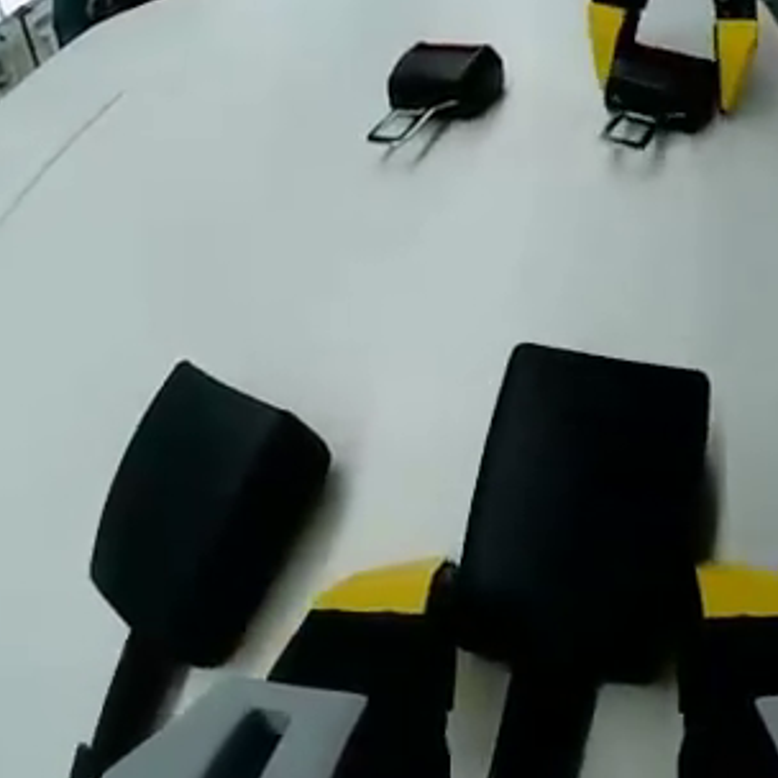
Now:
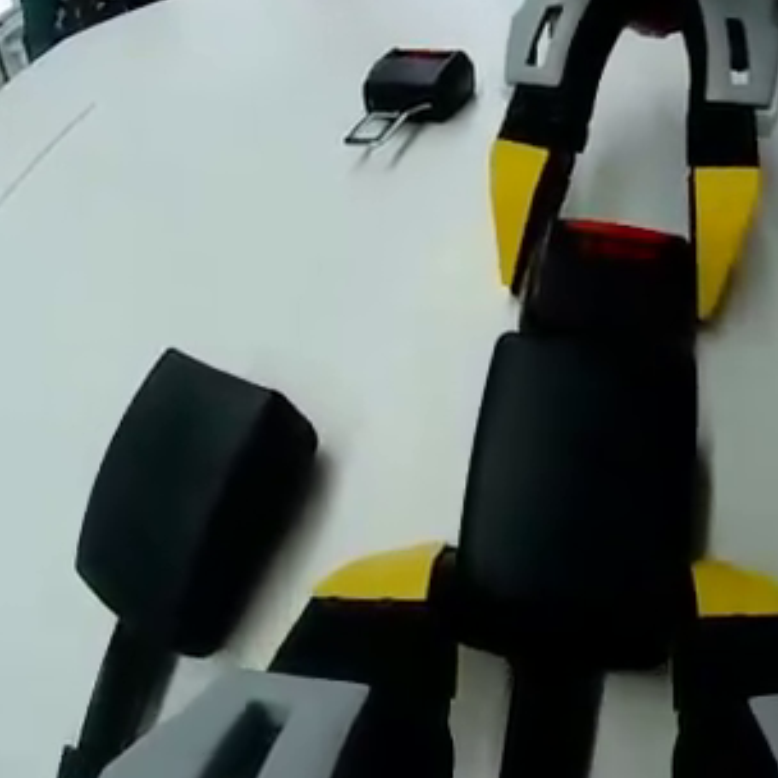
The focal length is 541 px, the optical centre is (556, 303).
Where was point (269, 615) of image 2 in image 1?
[278, 626]
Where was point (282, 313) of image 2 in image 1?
[299, 320]
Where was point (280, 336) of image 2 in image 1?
[296, 344]
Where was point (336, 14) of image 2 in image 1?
[364, 3]
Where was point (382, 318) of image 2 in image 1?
[399, 328]
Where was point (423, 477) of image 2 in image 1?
[434, 495]
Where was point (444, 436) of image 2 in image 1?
[456, 453]
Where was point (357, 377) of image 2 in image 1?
[371, 389]
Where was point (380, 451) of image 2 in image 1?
[391, 467]
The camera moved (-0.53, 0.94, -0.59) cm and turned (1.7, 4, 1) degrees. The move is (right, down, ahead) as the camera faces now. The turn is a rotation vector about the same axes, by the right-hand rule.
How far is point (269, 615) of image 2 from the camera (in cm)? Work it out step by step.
Same point in image 1: (278, 626)
Lens distortion: too large to triangulate
Depth by eye ≈ 10.9 cm
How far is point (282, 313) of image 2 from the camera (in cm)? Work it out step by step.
Same point in image 1: (299, 320)
Lens distortion: too large to triangulate
Depth by eye ≈ 17.7 cm
